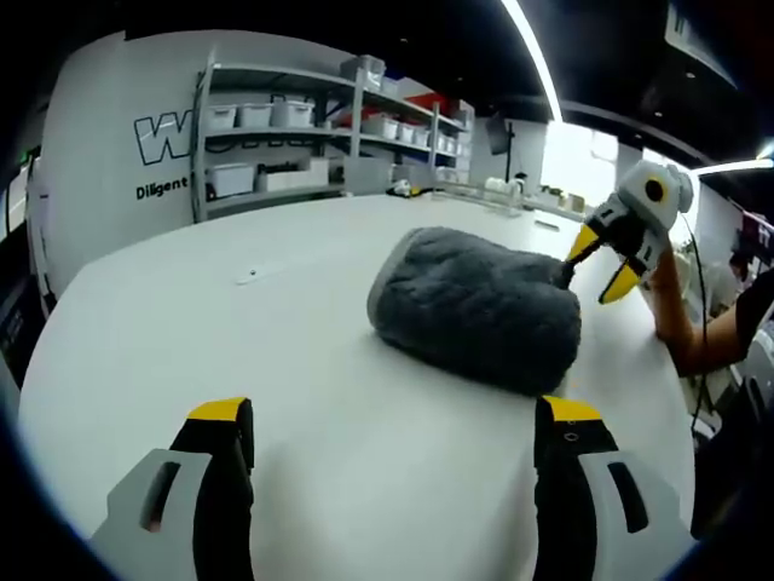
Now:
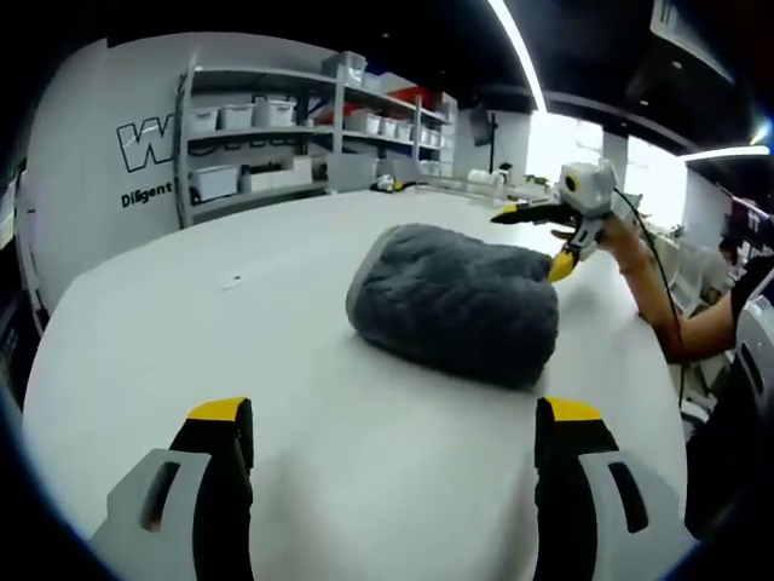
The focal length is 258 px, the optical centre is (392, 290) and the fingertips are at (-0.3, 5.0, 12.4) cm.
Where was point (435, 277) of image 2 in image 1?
[460, 280]
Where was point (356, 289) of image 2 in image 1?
[379, 289]
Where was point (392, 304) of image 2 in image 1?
[416, 304]
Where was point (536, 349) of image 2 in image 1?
[558, 355]
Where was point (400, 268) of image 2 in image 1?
[425, 269]
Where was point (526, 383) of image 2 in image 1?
[545, 389]
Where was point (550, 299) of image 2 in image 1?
[573, 306]
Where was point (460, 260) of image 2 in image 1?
[485, 264]
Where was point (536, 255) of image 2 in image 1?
[558, 263]
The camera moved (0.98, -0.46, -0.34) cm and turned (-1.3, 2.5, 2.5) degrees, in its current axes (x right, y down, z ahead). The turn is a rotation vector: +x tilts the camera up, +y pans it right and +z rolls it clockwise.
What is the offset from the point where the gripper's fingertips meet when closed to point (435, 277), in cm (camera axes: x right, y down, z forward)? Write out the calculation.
Same point in image 1: (460, 280)
Lens distortion: small
Corrected for the turn = (460, 280) rotated by (1.3, -2.5, -2.5) degrees = (448, 272)
Parallax in x = 448 - 435 = 13 px
Pixels from centre = 448 - 392 = 56 px
Depth = (focal length * move right - pixels from centre * move ahead) / parallax = (258 * 0.98 - 56 * (-0.34)) / 13 = (252.84 - (-19.04)) / 13 = 271.88 / 13 = 20.9 cm
Right of the camera = (x - centre x) * depth / focal length = (435 - 392) * 20.9 / 258 = 3.5 cm
Down from the camera = (y - centre y) * depth / focal length = (277 - 290) * 20.9 / 258 = -1.1 cm
Offset = (right, down, depth) - fingertips = (3.5, -1.1, 20.9) - (-0.3, 5.0, 12.4) = (3.8, -6.1, 8.5) cm
Between the fingers? no
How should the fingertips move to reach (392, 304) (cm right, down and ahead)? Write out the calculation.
Same point in image 1: (416, 304)
Lens distortion: small
Corrected for the turn = (416, 304) rotated by (1.3, -2.5, -2.5) degrees = (405, 297)
Parallax in x = 405 - 392 = 13 px
Pixels from centre = 405 - 392 = 13 px
Depth = (focal length * move right - pixels from centre * move ahead) / parallax = (258 * 0.98 - 13 * (-0.34)) / 13 = (252.84 - (-4.42)) / 13 = 257.26 / 13 = 19.8 cm
Right of the camera = (x - centre x) * depth / focal length = (392 - 392) * 19.8 / 258 = 0.0 cm
Down from the camera = (y - centre y) * depth / focal length = (304 - 290) * 19.8 / 258 = 1.1 cm
Offset = (right, down, depth) - fingertips = (0.0, 1.1, 19.8) - (-0.3, 5.0, 12.4) = (0.3, -3.9, 7.4) cm
Between the fingers? no
